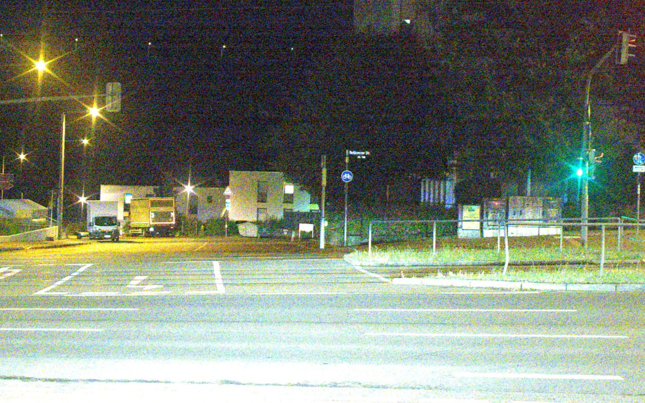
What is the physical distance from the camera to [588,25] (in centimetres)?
5177

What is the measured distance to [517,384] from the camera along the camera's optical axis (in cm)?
1299

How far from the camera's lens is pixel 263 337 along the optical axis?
16677mm

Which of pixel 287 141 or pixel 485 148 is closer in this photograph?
pixel 485 148

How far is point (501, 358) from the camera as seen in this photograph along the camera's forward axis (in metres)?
15.0

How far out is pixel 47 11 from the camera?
3148cm

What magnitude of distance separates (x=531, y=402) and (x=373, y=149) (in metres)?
43.2

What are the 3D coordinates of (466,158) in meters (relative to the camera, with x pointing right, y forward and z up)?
(6.14, 63.33, 1.82)

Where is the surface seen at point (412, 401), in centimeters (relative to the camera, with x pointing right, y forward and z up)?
(71, 1179, -158)

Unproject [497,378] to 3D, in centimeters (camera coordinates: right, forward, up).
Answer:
(158, 1334, -159)

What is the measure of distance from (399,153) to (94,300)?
3614 cm

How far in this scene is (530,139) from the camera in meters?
51.5

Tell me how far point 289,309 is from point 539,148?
104ft

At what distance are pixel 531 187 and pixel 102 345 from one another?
4916 cm

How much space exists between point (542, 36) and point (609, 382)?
41.7m

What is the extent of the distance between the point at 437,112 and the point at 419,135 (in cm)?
147

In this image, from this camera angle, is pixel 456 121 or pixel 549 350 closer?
pixel 549 350

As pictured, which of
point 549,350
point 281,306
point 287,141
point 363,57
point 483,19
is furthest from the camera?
point 287,141

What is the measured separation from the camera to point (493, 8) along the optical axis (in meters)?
54.1

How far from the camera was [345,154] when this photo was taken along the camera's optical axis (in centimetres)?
5940

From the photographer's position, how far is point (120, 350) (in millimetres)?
15165

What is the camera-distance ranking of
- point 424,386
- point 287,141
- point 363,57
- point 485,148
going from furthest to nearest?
point 287,141 > point 363,57 > point 485,148 > point 424,386
